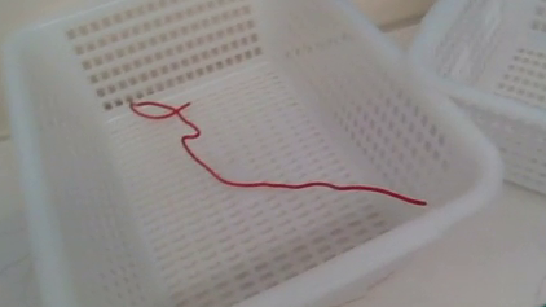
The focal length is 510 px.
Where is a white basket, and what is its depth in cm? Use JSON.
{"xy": [167, 264], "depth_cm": 38.7}
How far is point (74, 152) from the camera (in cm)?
39.1
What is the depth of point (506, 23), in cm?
50.6
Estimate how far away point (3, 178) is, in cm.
46.4
